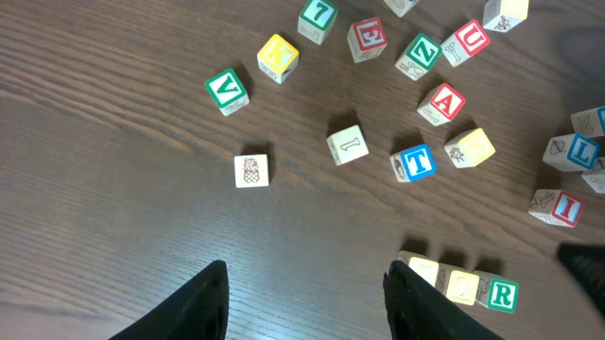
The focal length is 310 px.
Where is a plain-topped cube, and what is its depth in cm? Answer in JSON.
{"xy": [347, 145], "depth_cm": 29.7}
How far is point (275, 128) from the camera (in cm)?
32.3
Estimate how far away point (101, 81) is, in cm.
31.2
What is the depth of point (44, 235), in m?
0.300
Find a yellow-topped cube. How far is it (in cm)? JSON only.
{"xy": [278, 55], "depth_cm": 29.6}
